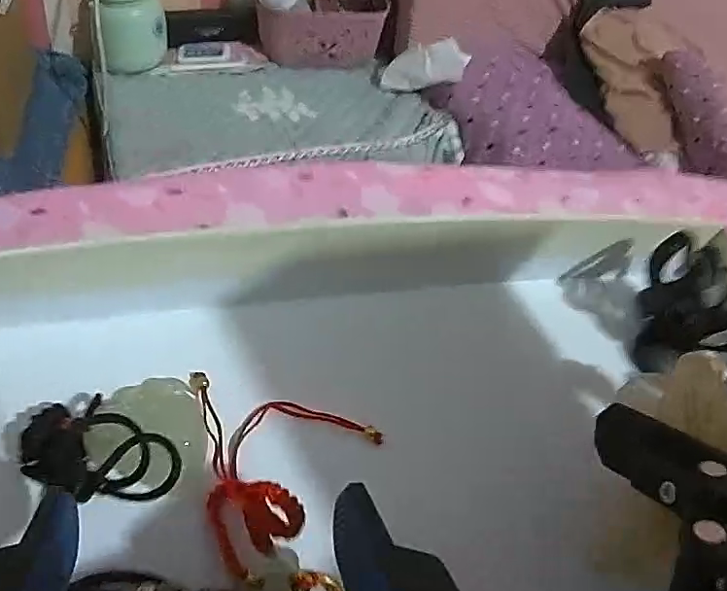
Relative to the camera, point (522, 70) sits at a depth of 34.7 inches.
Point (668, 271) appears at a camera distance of 8.6 inches.
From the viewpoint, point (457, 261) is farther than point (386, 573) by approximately 4.6 inches.
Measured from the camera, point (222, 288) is 7.1 inches away.
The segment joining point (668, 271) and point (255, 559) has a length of 7.3 inches.
